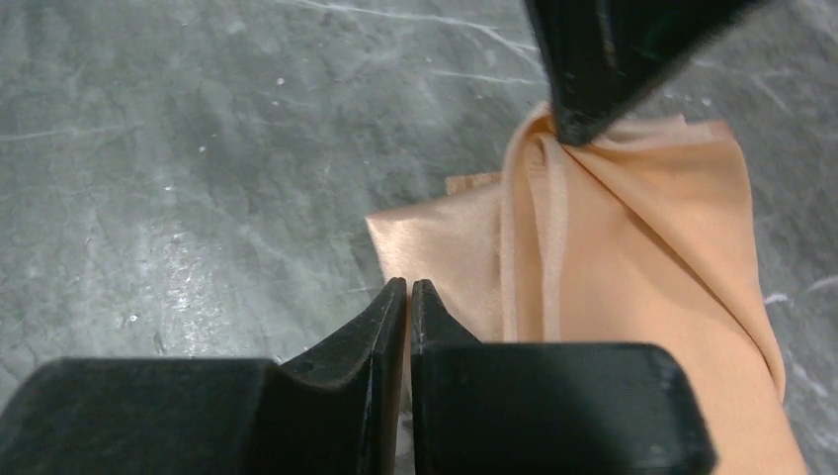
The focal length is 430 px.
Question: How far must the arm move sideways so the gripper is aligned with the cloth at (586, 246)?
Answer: 6.9 cm to the right

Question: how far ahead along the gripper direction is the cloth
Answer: about 2.4 cm

